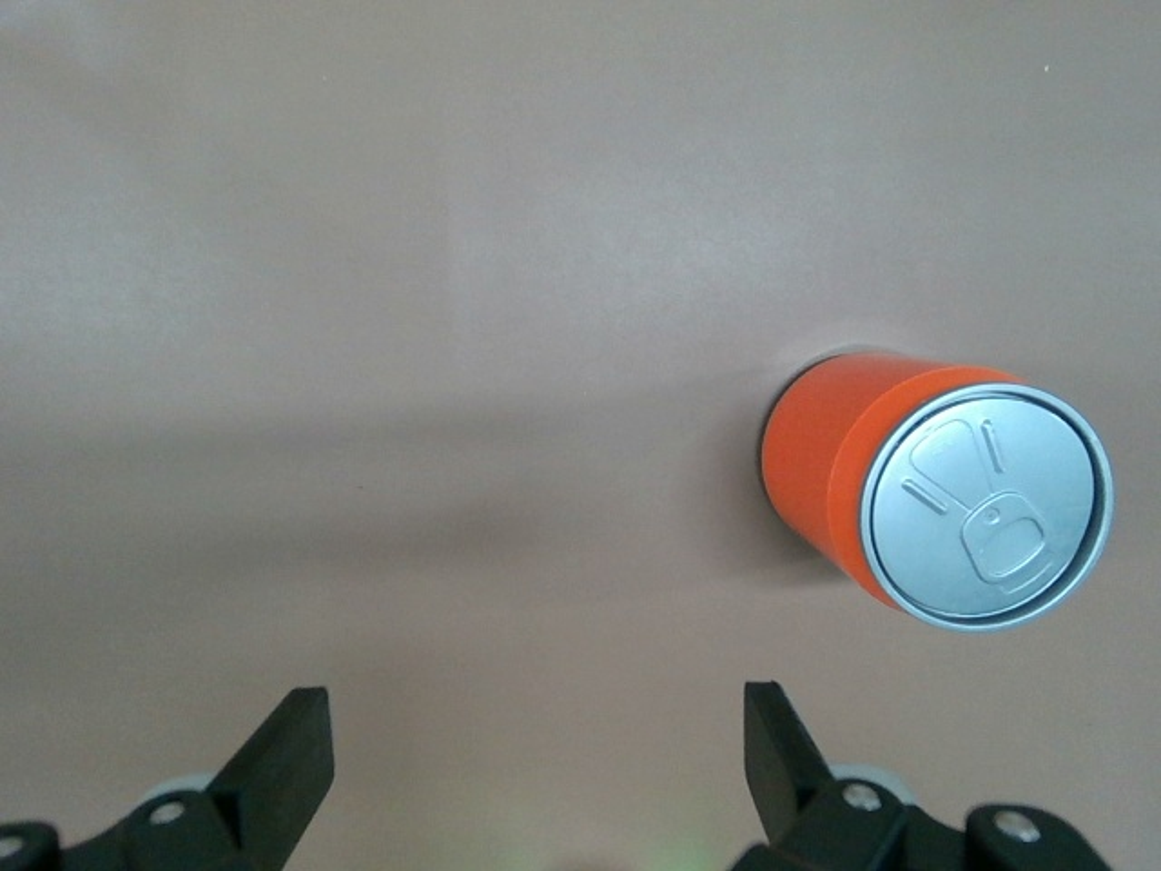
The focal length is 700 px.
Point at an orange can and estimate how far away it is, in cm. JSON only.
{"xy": [953, 485], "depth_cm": 44.0}
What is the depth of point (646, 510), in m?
0.649
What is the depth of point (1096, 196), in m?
0.608
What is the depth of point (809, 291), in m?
0.618
